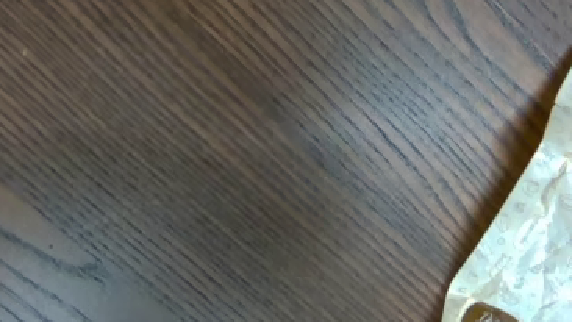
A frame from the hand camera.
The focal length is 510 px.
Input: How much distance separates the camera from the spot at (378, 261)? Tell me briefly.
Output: In camera coordinates, the spot at (378, 261) has a depth of 19 cm.
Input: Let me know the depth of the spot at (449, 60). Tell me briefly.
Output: The spot at (449, 60) lies at roughly 18 cm from the camera.
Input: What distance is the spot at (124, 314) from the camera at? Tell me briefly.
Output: The range from the camera to the spot at (124, 314) is 19 cm.
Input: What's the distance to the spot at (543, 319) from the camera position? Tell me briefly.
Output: Seen from the camera, the spot at (543, 319) lies at a depth of 20 cm.
